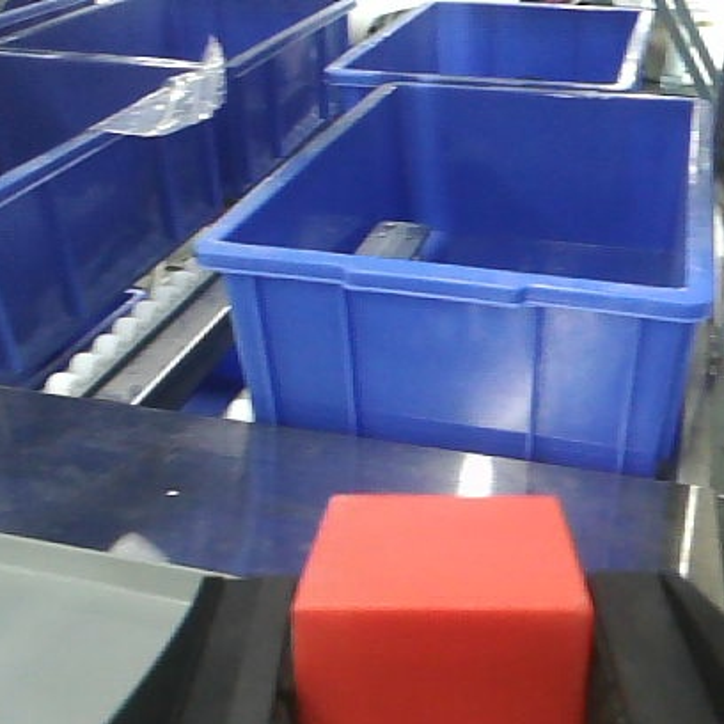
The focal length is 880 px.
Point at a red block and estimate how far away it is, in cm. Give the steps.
Position in the image: (446, 646)
Opposite edges: (293, 673), (588, 673)
Apparent span = 588 − 293 = 295 px
Real span ≈ 3.3 cm
Distance = focal length × real span / apparent span = 880 × 3.3 / 295 = 9.8 cm
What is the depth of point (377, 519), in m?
0.12
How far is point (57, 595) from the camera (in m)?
0.48
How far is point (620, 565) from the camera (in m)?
0.53
